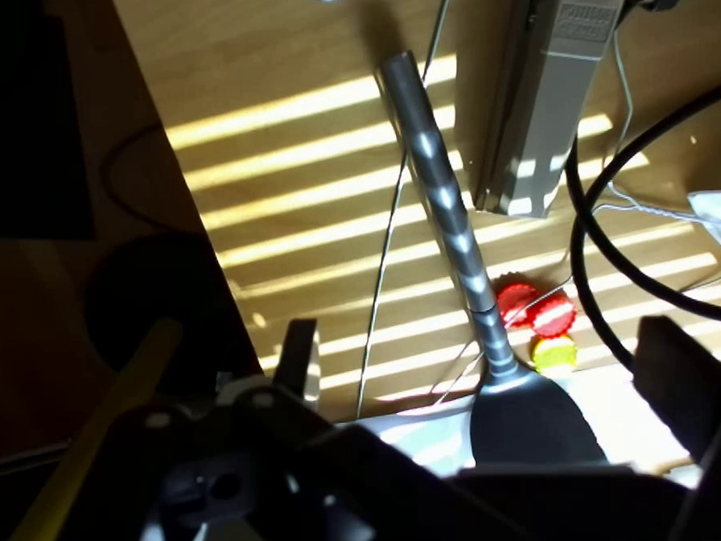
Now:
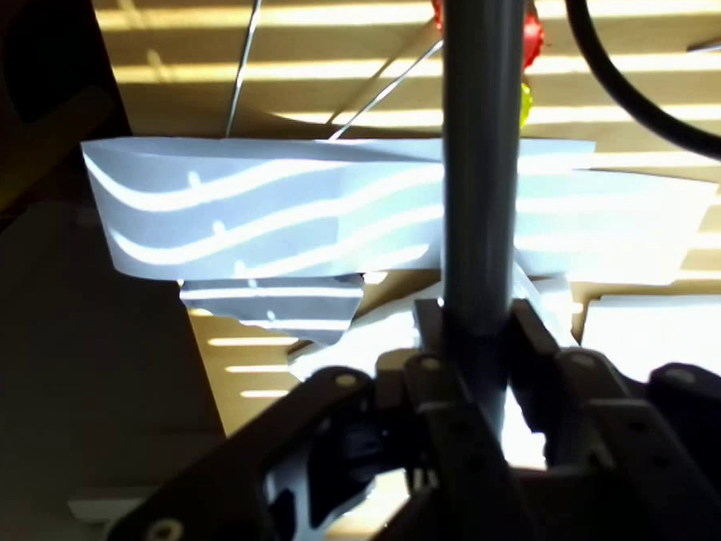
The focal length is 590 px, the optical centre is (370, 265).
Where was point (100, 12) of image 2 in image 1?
[263, 359]
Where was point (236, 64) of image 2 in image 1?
[360, 369]
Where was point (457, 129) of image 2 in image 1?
moved
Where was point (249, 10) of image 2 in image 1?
[366, 334]
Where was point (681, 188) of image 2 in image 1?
hidden
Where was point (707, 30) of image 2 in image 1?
[690, 278]
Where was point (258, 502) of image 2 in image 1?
on the gripper
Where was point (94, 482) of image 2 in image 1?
out of view
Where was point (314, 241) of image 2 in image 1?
hidden
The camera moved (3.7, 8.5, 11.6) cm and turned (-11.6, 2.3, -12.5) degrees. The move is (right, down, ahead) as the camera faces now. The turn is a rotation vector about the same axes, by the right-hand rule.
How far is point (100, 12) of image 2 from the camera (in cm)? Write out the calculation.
In image 1: (263, 359)
Lens distortion: small
Without the rotation = (263, 359) rotated by (11.6, -2.3, 12.5) degrees = (234, 212)
Disparity in y = 212 - 12 = 200 px
Pixels from centre = 212 - 265 = -53 px
Depth = (focal length · move down - pixels from centre · move ahead) / disparity = (590 · 8.5 - (-53) · 11.6) / 200 = (5015 - (-614.8)) / 200 = 5629.8 / 200 = 28.1 cm
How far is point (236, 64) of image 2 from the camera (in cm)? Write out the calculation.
In image 1: (360, 369)
Lens distortion: small
Without the rotation = (360, 369) rotated by (11.6, -2.3, 12.5) degrees = (328, 242)
Disparity in y = 242 - 64 = 178 px
Pixels from centre = 242 - 265 = -23 px
Depth = (focal length · move down - pixels from centre · move ahead) / disparity = (590 · 8.5 - (-23) · 11.6) / 178 = (5015 - (-266.8)) / 178 = 5281.8 / 178 = 29.7 cm
